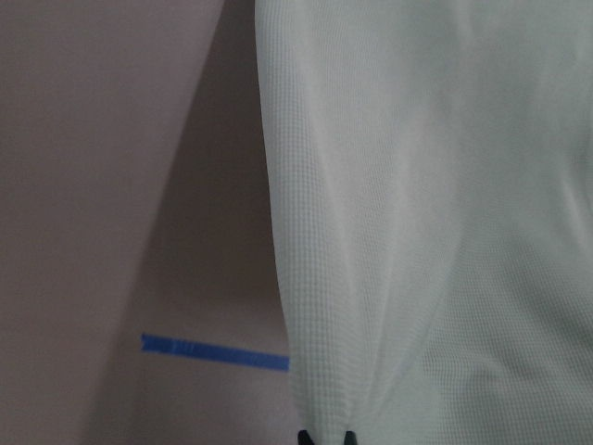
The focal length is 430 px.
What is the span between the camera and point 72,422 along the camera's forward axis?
0.23 meters

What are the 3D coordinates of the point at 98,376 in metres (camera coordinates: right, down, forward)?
(-0.111, 0.085, 0.241)

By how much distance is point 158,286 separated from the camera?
0.841ft

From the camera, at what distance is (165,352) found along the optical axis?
0.832 ft

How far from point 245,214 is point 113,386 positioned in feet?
0.41

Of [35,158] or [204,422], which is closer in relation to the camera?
[35,158]

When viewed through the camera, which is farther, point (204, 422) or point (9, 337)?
point (204, 422)

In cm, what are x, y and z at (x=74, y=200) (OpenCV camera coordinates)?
(-12.5, -1.4, 24.2)

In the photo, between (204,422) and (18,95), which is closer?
(18,95)

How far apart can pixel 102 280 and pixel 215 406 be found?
0.328ft

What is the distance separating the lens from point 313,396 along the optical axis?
0.452ft

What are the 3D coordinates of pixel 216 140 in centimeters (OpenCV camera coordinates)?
(-5.0, -5.2, 26.6)

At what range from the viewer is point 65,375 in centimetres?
23.6

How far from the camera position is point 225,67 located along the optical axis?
0.27 meters

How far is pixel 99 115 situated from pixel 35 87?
34 millimetres

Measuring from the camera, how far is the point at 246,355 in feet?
0.88

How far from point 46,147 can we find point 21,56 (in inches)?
1.98

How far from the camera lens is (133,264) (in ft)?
0.83

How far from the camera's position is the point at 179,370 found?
0.26 meters

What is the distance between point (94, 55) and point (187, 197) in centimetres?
9.4

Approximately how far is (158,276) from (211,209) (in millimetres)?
51
